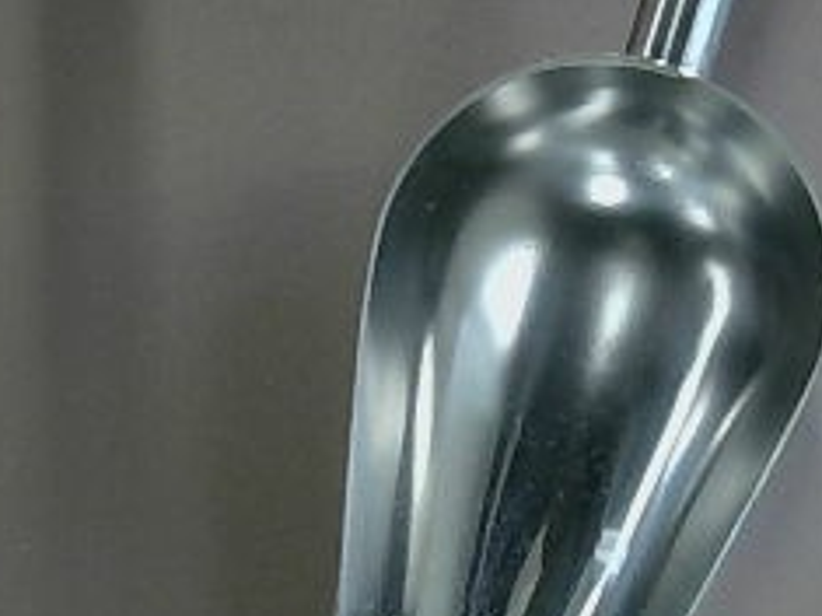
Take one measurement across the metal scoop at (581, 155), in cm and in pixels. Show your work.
True size ~ 8.0 cm
Opposite edges: (439, 127), (813, 202)
Size in the image = sqrt((813 - 439)**2 + (202 - 127)**2) = 381 px
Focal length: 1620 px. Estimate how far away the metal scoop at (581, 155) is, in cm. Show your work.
Depth = focal length * true size / size in the image = 1620 * 8.0 / 381 = 34.0 cm
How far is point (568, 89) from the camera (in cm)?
34.2
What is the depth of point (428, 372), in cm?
34.8
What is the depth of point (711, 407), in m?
0.348
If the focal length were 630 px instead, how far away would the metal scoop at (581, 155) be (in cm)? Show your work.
Depth = focal length * true size / size in the image = 630 * 8.0 / 381 = 13.2 cm
